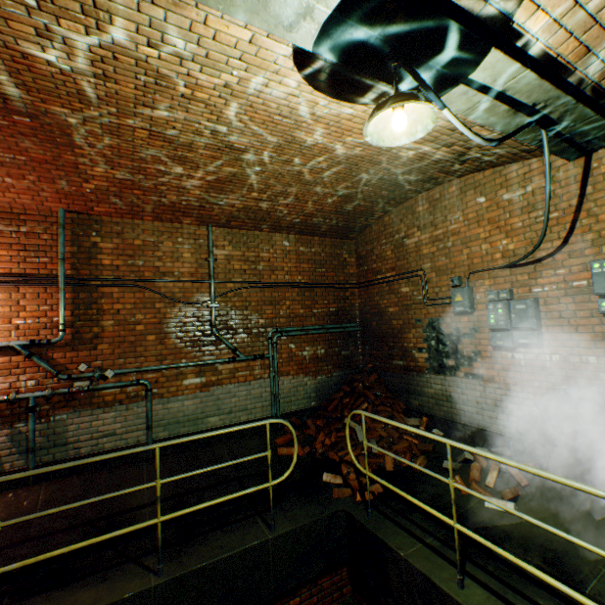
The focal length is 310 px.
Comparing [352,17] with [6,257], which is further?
[6,257]

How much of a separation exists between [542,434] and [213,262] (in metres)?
5.73

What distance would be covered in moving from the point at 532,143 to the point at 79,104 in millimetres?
4688

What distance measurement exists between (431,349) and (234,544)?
4234mm

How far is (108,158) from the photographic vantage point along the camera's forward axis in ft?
13.2

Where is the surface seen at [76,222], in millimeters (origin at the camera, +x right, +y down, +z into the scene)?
(-3593, -1274, 5033)

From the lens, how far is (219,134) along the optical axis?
370 centimetres

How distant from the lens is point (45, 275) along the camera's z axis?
479 cm

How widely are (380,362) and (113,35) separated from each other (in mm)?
6427

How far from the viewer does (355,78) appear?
260 cm

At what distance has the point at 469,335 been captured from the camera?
504 cm

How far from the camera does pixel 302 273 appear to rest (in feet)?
22.7

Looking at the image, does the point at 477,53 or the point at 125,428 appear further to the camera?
the point at 125,428

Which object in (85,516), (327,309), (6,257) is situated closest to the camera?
(85,516)

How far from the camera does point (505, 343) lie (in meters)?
4.36

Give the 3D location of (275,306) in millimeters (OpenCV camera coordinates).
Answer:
(-554, 89, 6537)

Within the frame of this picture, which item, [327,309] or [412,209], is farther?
[327,309]

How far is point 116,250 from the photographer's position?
527 cm

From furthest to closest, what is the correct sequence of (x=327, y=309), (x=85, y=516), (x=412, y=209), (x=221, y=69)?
(x=327, y=309) > (x=412, y=209) > (x=85, y=516) > (x=221, y=69)

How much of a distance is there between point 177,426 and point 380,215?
568 cm

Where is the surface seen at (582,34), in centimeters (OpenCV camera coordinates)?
(207, -197, 229)

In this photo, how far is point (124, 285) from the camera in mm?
5238

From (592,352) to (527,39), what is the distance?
340 centimetres
